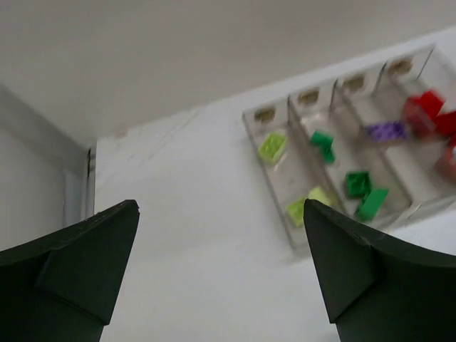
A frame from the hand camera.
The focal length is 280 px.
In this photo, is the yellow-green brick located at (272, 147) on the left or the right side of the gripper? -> right
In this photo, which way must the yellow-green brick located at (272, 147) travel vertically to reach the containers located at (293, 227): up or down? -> down
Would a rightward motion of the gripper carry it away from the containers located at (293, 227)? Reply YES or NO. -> NO
